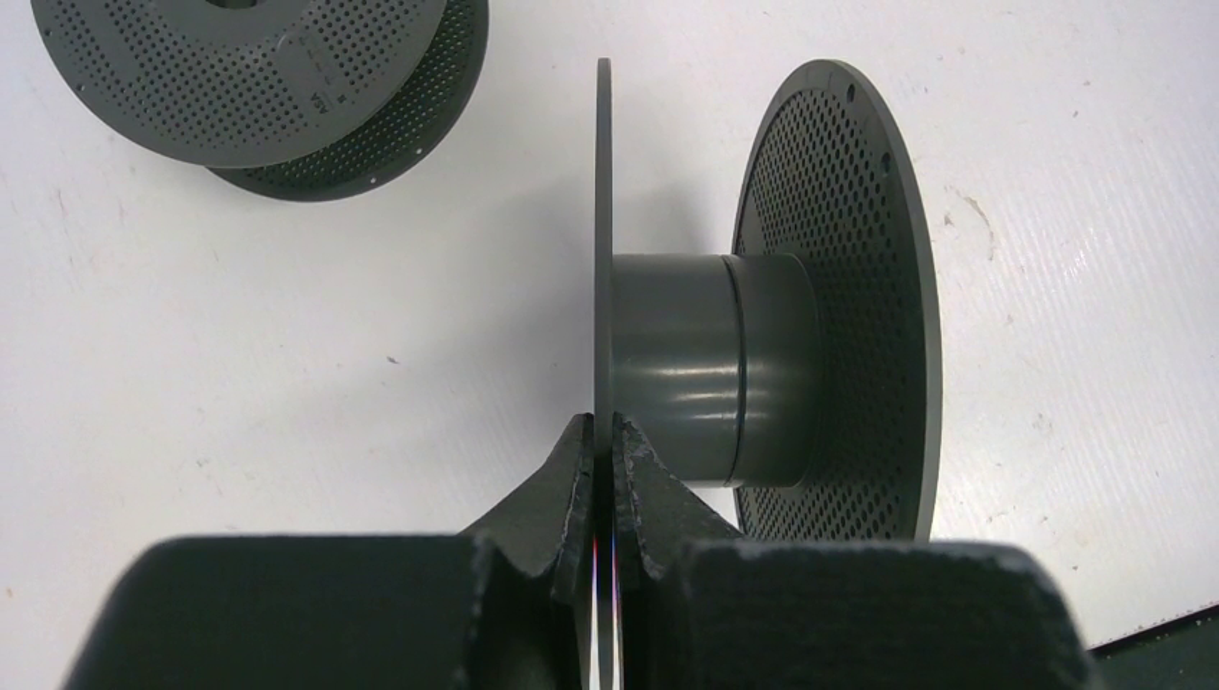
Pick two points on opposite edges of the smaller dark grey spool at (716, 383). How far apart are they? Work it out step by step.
Actual size ≈ 7.0 cm
Edges: (716, 256), (716, 485)
Apparent size = 485 − 256 = 229 px
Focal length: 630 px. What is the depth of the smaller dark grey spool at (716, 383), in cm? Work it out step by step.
Depth = focal length × actual size / apparent size = 630 × 7.0 / 229 = 19.3 cm
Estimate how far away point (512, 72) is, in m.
0.338
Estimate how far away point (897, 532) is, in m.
0.138
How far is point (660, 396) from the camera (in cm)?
17.5
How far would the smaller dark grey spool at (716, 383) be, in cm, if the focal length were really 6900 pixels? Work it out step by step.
Depth = focal length × actual size / apparent size = 6900 × 7.0 / 229 = 210.9 cm
